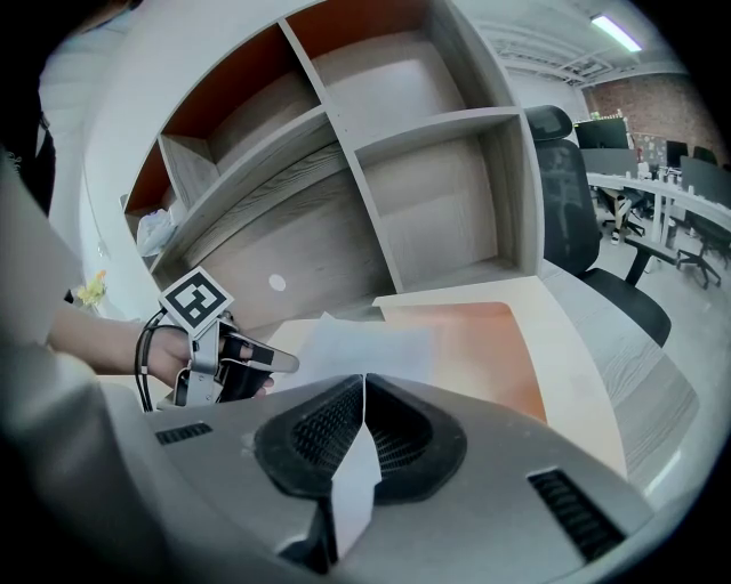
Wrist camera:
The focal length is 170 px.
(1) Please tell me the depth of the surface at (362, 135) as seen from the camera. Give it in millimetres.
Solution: 166 mm
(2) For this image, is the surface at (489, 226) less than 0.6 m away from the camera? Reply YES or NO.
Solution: YES
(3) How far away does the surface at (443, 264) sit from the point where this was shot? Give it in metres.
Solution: 0.374 m
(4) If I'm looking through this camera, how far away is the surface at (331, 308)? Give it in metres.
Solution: 0.443 m
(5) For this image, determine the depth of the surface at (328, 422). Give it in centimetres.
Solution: 7.2 cm
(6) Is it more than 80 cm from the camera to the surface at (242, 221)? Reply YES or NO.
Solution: NO
